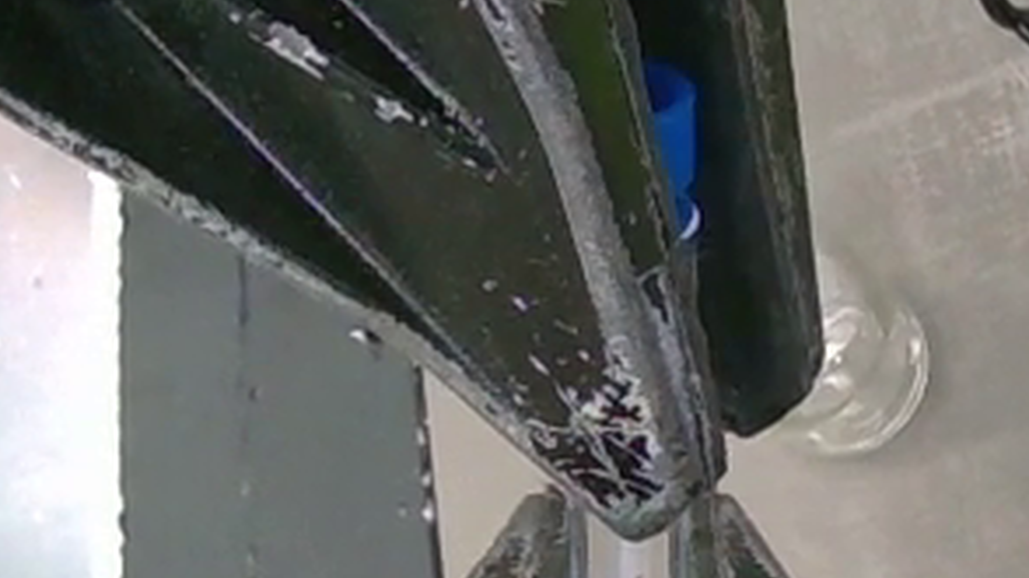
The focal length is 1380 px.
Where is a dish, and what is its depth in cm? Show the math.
Position in the image: (862, 376)
Edge pixels: (830, 457), (884, 283)
Size in pixels = √((884 − 830)² + (457 − 283)²) = 182 px
True size ≈ 4.6 cm
Depth = focal length × true size / size in pixels = 1380 × 4.6 / 182 = 34.9 cm
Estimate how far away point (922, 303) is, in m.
0.34
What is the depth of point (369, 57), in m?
0.11
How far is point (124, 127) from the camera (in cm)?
11.8
